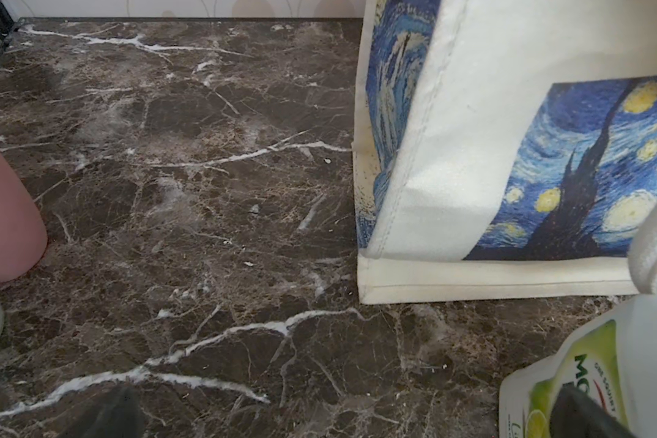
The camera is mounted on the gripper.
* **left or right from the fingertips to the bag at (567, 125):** right
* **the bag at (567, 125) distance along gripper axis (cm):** 12
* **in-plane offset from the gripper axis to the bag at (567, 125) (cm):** right 10; up 2
